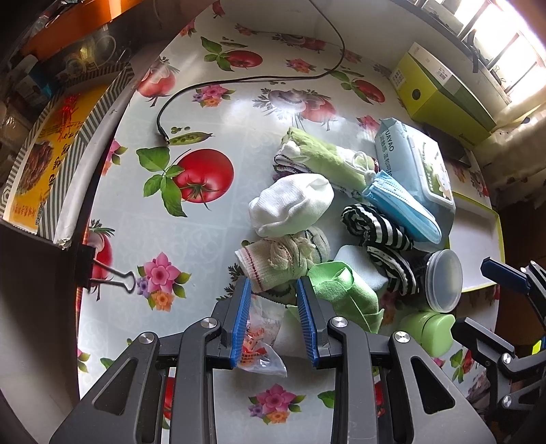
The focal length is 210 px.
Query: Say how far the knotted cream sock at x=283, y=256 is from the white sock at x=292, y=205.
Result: about 43 millimeters
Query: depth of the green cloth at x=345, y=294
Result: about 135 millimeters
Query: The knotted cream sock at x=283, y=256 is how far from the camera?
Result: about 163 millimeters
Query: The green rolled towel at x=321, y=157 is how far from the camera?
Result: about 196 millimeters
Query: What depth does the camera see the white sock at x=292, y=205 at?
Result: about 142 millimeters
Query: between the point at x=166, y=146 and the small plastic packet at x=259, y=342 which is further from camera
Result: the point at x=166, y=146
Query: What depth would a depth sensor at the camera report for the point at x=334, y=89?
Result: about 290 millimeters
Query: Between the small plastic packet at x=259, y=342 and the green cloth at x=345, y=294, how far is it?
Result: about 77 millimeters
